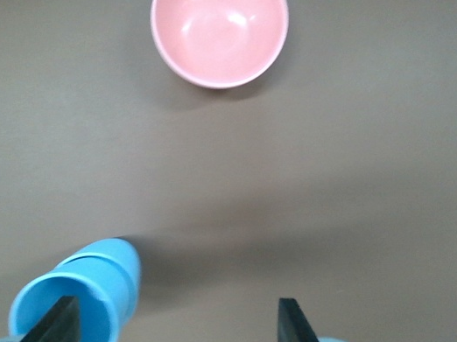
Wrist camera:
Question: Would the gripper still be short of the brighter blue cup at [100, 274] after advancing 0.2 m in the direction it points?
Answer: No.

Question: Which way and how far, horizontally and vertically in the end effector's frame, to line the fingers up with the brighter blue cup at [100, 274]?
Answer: Left 0.070 m and down 0.023 m.

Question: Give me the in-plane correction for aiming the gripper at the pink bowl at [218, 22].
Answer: Right 0.028 m and up 0.212 m.

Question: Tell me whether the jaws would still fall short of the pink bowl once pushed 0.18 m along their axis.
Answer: Yes.

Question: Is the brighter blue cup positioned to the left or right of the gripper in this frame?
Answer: Left.

